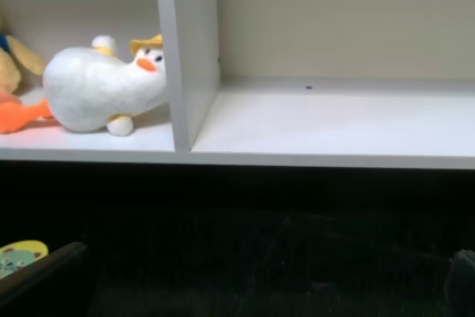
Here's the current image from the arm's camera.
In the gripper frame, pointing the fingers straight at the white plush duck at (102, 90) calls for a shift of 0.147 m to the left and 0.039 m down.
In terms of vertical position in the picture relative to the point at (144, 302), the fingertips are further up.
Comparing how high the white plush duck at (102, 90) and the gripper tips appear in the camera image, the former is higher.
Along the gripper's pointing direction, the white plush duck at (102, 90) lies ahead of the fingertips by 0.221 m.
